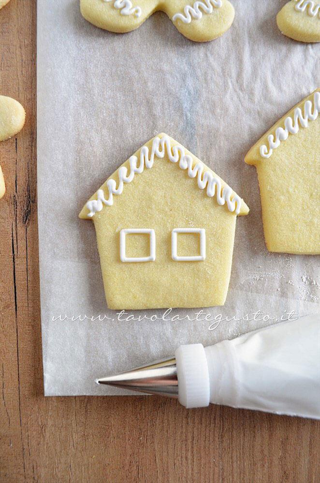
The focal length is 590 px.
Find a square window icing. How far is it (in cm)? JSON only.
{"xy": [137, 245], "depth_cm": 27.4}
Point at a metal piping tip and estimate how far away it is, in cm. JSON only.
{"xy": [147, 378], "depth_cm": 25.4}
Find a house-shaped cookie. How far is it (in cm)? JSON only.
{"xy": [165, 229], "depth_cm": 27.5}
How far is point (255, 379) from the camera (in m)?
0.256
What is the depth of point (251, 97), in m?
0.287
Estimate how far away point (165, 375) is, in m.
0.255
